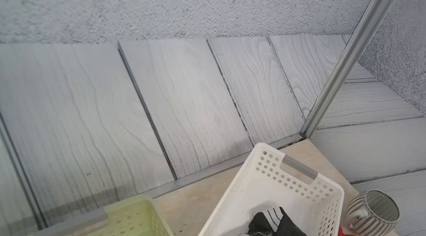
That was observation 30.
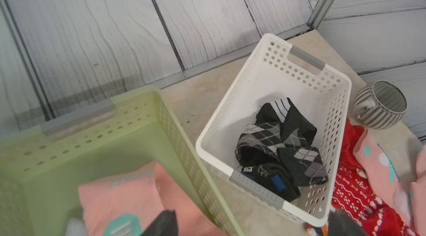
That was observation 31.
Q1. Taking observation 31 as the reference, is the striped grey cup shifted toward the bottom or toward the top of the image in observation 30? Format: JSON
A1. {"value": "toward the bottom"}

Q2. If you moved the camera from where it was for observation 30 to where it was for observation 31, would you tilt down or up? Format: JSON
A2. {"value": "down"}

